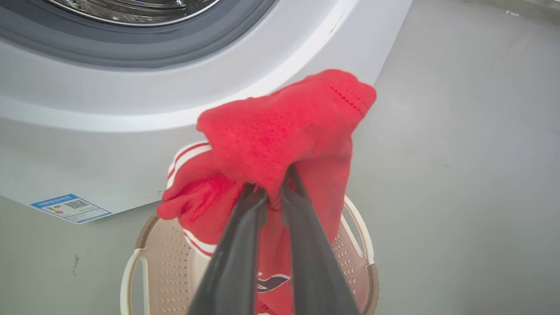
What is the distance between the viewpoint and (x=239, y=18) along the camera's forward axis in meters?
0.230

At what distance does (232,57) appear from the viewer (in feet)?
0.884

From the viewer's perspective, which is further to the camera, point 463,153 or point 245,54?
point 463,153

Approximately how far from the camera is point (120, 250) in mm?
427

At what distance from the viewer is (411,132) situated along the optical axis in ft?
1.960

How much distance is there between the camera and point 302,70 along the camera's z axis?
29.3 cm

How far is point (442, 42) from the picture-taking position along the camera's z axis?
2.810 ft

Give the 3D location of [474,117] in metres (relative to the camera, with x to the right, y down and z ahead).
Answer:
(0.585, -0.104, 0.632)

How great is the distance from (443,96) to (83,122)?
0.892m

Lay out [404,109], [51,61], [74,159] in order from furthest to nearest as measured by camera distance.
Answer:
1. [404,109]
2. [74,159]
3. [51,61]

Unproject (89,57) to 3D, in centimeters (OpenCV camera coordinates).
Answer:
(-19.4, -9.7, 21.2)

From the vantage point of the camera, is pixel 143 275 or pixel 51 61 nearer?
pixel 51 61

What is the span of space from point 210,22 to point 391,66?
0.727 m

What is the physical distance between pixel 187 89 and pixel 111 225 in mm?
376

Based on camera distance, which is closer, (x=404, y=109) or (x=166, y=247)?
(x=166, y=247)

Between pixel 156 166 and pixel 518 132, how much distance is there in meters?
0.937

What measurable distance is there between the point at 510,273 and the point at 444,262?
0.136m

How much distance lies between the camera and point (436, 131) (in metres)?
0.602

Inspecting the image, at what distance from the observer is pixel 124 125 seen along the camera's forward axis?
279mm

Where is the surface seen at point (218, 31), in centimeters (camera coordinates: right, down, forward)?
(-6.6, -13.2, 23.5)

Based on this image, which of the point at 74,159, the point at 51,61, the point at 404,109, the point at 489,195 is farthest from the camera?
the point at 404,109

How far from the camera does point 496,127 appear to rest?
61.2cm

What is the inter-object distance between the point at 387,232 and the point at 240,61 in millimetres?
433
